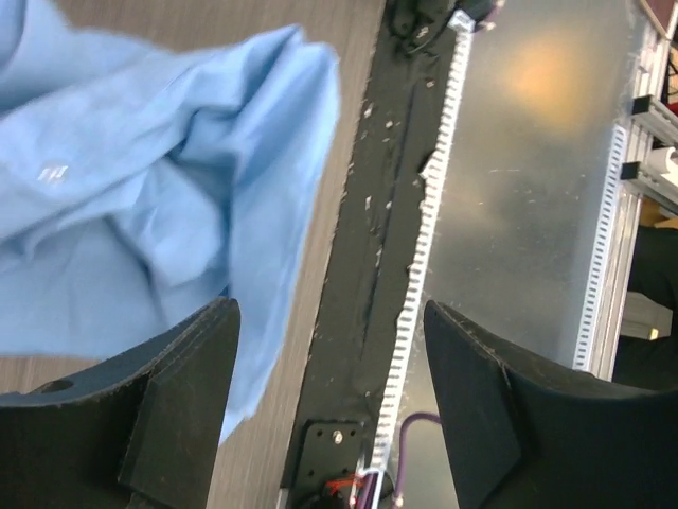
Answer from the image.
40 cm — is the surface at (100, 102) closer than that to the camera?
yes
Depth to the surface at (662, 143), please. Answer in centimetres.
~76.4 cm
Tell me how far it is between the surface at (266, 207) and the surface at (203, 315). Answer in centimetres.
~14.4 cm
Going by depth from the camera, is the surface at (52, 227) the nearer one relative to the surface at (467, 493)?
no
Given the surface at (203, 315) and the surface at (266, 207), return the one farther from the camera.
the surface at (266, 207)
Depth reading at the surface at (302, 186)? Answer in centimetres.
~25.1 cm
